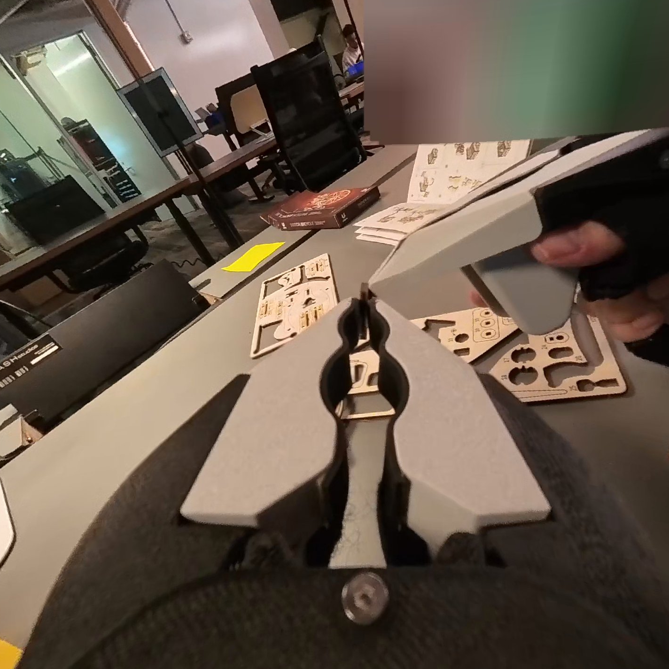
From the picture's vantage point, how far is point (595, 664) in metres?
0.04

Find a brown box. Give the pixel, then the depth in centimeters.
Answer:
(322, 210), 56.1 centimeters

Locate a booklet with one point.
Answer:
[451, 191]

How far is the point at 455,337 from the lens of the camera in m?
0.25

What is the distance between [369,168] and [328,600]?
76.8 centimetres

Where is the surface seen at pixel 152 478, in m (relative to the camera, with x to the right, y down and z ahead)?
(-0.033, 0.026, 0.073)

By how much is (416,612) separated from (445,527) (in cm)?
2.0

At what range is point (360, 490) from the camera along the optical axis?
7.74 inches

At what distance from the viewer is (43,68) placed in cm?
516.1

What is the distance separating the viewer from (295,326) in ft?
1.18

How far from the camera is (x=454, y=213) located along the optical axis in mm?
137

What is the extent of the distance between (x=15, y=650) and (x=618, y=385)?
30.2 cm

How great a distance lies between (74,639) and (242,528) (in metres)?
0.02

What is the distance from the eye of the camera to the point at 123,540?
2.50 inches

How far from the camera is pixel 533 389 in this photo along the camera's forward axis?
0.19m

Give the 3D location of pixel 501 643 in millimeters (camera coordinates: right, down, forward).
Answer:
(21, 38, 44)
